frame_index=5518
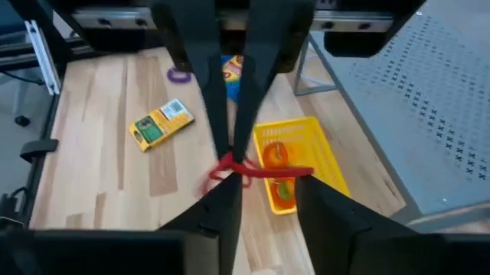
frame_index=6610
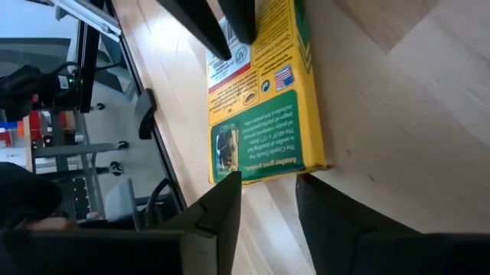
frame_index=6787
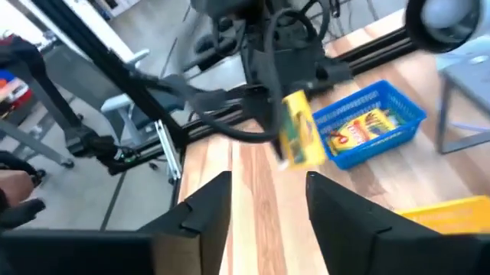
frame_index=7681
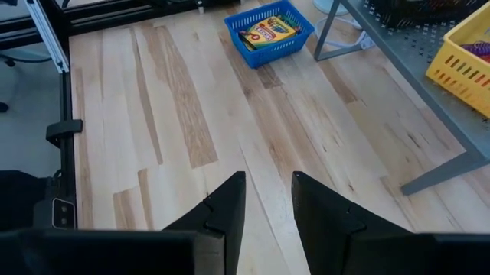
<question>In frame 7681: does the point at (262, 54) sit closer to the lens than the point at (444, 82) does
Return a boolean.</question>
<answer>false</answer>
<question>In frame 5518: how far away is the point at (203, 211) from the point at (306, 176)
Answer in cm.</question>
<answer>They're about 4.6 cm apart.</answer>
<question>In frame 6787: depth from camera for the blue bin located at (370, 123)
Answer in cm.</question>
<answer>42.6 cm.</answer>
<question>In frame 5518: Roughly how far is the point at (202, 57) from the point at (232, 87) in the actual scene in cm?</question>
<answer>The distance is about 39.2 cm.</answer>
